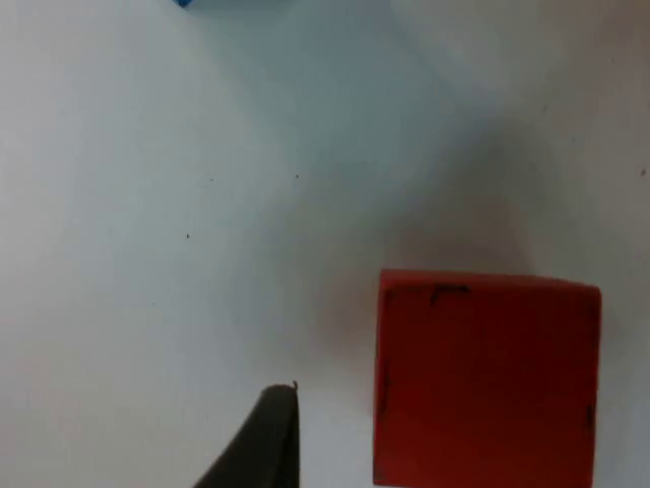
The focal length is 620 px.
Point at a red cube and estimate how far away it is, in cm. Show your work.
Position in the image: (486, 376)
Opposite edges: (375, 377), (596, 388)
Span in the image = √((596 - 375)² + (388 - 377)²) = 221 px
True span ≈ 4.7 cm
Distance from the camera = focal length × true span / span in the image = 620 × 4.7 / 221 = 13.2 cm
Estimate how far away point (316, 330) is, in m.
0.193
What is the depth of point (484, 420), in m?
0.135
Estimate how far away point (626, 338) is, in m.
0.187
